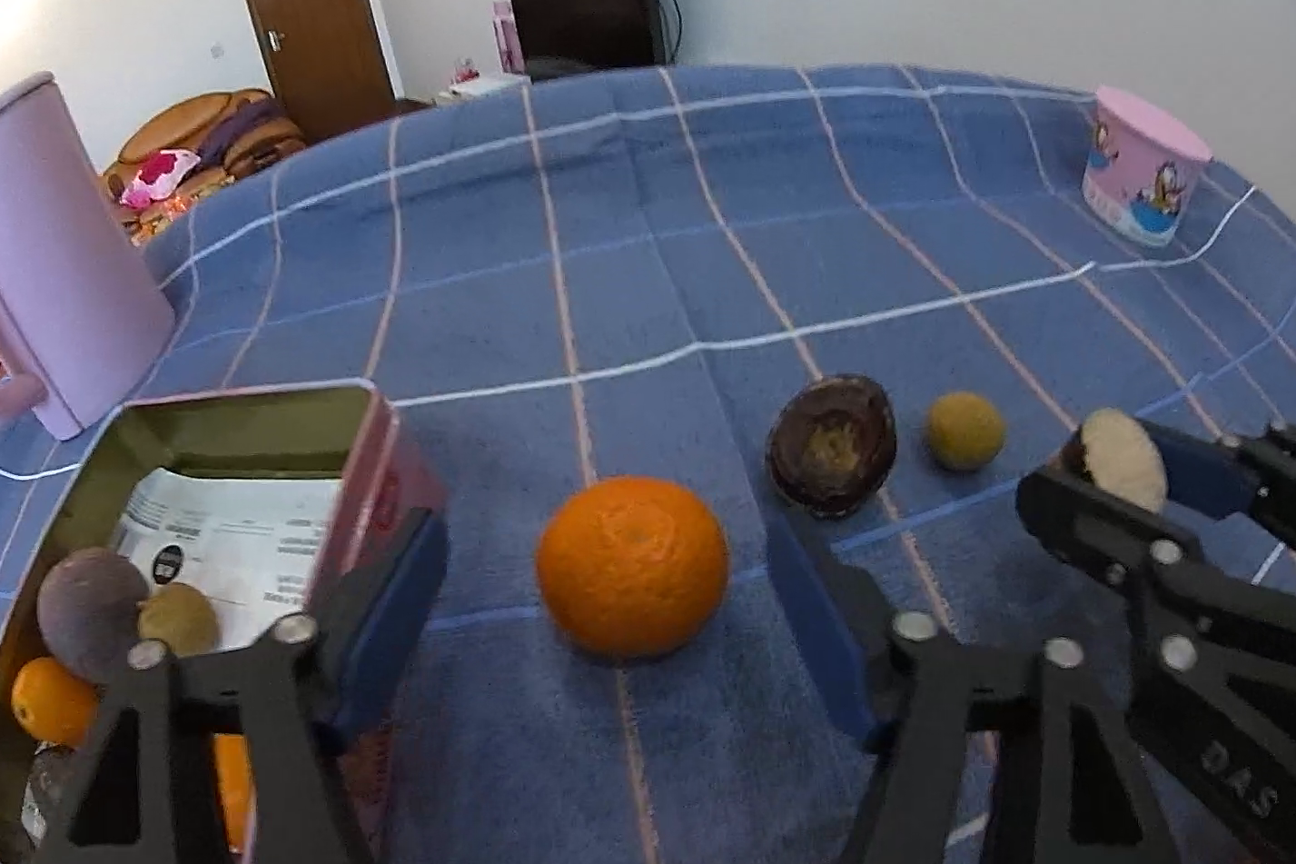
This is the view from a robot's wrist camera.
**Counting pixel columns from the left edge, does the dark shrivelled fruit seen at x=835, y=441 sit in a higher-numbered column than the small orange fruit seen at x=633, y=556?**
yes

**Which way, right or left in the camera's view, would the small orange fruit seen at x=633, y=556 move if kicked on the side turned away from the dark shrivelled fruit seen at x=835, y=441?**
right

